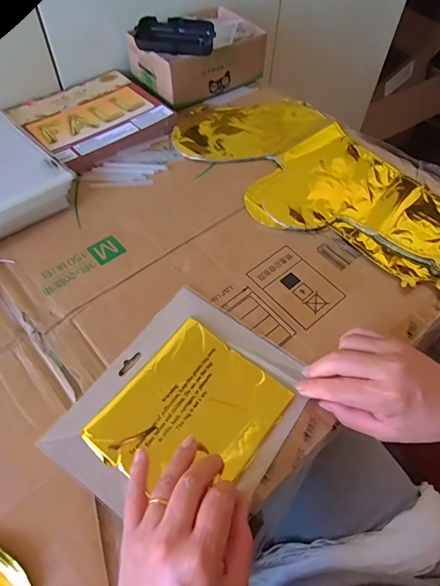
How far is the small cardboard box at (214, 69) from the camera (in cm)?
62.2
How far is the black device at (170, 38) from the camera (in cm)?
56.1
